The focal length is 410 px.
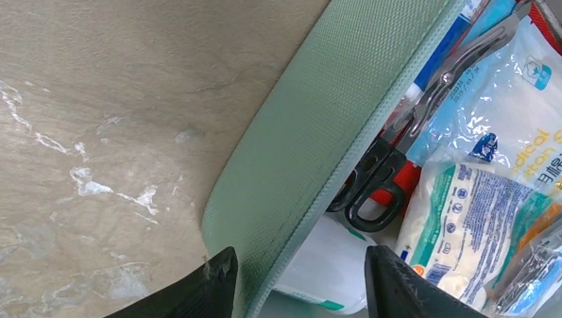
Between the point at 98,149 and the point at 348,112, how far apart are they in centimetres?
11.4

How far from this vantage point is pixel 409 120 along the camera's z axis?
200mm

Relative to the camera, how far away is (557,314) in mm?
258

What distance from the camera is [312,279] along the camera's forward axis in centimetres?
18.5

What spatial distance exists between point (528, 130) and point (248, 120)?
5.88 inches

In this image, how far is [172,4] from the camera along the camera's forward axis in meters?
0.17

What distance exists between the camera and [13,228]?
7.44 inches

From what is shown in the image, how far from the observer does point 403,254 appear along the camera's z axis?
20.9 cm

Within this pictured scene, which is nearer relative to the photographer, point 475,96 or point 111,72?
point 111,72

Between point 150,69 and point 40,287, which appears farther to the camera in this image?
point 40,287

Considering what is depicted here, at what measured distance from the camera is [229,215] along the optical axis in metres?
0.18

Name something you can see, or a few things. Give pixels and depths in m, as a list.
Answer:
- wrapped gauze roll [471,220]: 0.210 m
- cotton swab packet [528,116]: 0.205 m

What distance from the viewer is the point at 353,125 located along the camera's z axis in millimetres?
127

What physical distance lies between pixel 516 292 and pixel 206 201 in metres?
0.19

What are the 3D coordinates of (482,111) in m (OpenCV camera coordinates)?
(0.106, -0.025, 0.204)

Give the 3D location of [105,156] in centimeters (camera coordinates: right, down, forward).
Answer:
(-7.6, -0.1, 18.8)

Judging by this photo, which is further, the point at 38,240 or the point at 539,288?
the point at 539,288

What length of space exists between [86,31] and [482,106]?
0.18m
